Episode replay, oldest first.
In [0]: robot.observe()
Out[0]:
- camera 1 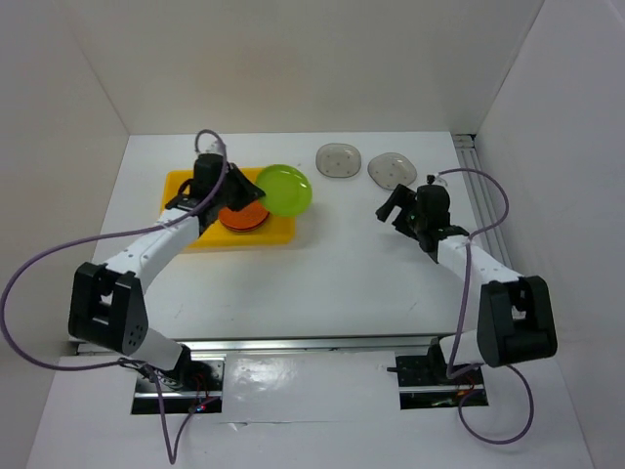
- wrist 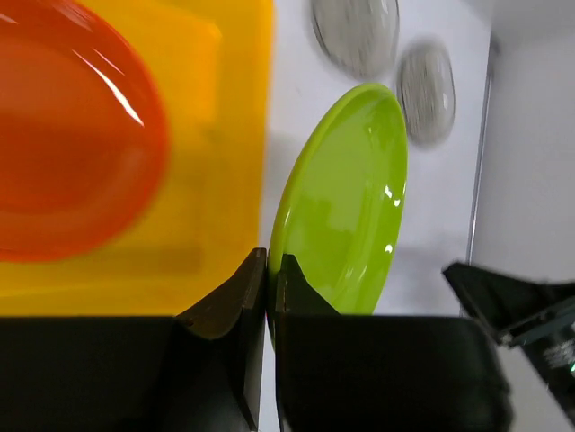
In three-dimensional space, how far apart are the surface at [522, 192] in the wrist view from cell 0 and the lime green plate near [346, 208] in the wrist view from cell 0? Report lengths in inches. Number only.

25

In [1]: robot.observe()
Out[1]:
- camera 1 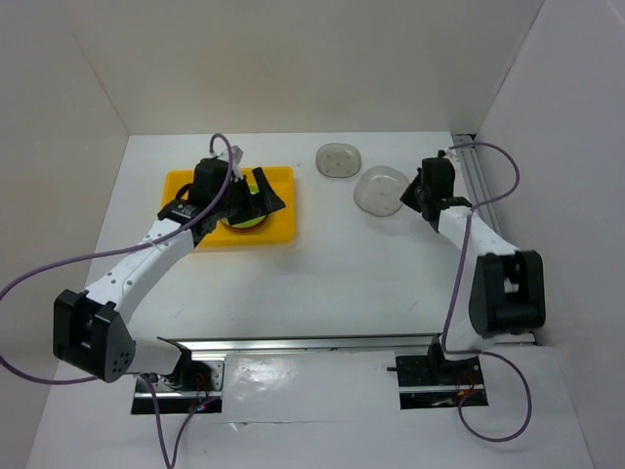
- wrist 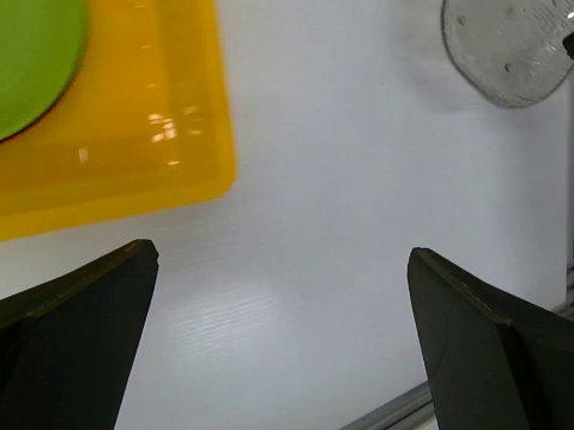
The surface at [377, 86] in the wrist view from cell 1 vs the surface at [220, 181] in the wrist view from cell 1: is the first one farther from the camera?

yes

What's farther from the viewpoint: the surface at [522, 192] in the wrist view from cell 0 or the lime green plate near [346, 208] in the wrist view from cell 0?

surface at [522, 192] in the wrist view from cell 0

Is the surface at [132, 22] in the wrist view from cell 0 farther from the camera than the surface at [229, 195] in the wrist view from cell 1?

no

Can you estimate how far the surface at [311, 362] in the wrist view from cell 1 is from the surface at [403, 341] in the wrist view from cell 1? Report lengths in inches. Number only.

5

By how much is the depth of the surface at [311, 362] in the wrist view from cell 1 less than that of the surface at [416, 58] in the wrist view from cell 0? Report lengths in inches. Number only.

3

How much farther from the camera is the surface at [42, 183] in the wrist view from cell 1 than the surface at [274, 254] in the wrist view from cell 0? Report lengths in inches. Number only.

6

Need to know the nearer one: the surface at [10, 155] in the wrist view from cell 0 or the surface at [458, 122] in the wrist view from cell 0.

surface at [10, 155] in the wrist view from cell 0

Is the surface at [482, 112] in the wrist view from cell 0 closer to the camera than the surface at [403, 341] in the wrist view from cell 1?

no

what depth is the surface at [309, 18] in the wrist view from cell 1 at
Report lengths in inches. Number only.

15

